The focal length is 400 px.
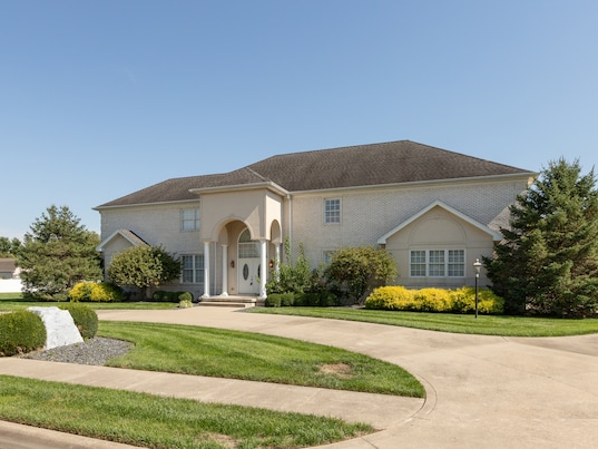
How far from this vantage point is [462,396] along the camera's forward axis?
627 centimetres

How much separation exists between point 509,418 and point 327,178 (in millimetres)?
19067

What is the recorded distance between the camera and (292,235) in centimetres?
2361

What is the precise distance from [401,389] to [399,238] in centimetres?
1531

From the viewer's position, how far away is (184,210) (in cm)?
2565

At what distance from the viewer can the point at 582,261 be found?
667 inches

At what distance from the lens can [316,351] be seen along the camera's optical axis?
9.42m

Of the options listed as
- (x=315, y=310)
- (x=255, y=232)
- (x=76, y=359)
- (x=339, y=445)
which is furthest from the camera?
(x=255, y=232)

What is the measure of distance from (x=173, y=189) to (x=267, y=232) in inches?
388

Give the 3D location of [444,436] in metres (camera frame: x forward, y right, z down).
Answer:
(4.72, 1.66, 2.42)

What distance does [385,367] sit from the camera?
7939 mm

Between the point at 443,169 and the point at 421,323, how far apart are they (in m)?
10.5

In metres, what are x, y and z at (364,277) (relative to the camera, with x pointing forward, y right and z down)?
(20.21, 3.22, 2.64)

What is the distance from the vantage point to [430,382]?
697 centimetres

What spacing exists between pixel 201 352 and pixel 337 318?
7179 millimetres

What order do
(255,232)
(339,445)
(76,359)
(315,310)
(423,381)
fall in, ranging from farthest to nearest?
(255,232)
(315,310)
(76,359)
(423,381)
(339,445)

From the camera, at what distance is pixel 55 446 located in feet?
14.7

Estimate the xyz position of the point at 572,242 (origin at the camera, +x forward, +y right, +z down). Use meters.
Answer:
(16.87, 10.96, 0.72)

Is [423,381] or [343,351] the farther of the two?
[343,351]

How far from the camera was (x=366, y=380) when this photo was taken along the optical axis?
22.8ft

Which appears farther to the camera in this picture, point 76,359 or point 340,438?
point 76,359

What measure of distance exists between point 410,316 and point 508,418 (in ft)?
34.8

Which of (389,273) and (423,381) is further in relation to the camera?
(389,273)
